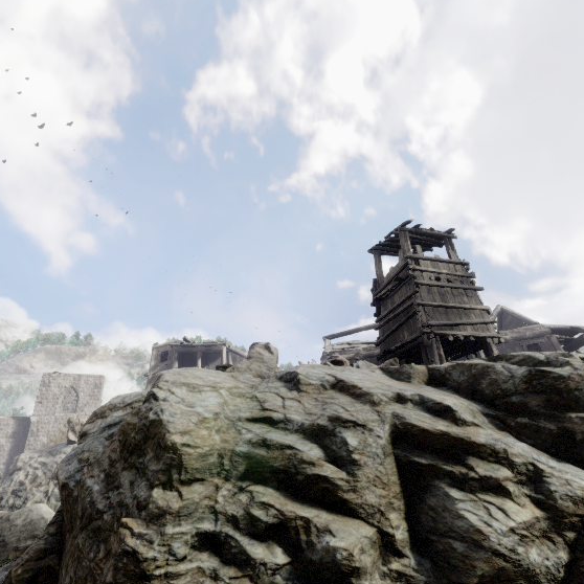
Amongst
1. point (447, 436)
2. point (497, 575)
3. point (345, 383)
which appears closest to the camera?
point (497, 575)

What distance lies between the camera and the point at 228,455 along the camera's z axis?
3.91 metres

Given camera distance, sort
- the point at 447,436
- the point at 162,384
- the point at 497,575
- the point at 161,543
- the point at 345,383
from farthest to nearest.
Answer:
1. the point at 345,383
2. the point at 162,384
3. the point at 447,436
4. the point at 497,575
5. the point at 161,543

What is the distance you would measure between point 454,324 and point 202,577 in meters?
13.7

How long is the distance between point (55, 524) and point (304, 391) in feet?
15.8

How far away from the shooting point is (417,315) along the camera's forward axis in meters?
14.3

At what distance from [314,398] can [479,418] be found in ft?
8.07

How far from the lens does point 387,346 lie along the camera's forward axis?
16429 mm

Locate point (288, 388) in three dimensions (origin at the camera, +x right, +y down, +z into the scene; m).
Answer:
(-0.06, 1.54, 5.15)

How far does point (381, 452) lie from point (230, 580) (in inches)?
82.6

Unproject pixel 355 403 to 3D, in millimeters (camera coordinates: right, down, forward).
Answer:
(875, 1580, 4643)

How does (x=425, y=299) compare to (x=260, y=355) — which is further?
(x=425, y=299)

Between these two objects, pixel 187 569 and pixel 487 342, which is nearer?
pixel 187 569

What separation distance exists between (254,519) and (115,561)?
1363 mm

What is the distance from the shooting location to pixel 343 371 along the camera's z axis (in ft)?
19.2

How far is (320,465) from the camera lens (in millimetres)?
3778

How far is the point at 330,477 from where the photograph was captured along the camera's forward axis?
3.66 meters

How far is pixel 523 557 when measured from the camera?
335 cm

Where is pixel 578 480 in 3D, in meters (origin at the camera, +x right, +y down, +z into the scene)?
(3.36, 2.25, 4.01)

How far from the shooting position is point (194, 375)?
5.04 meters

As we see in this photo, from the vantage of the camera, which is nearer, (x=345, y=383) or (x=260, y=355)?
(x=345, y=383)

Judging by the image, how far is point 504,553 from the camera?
10.8ft

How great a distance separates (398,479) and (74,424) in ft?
87.7
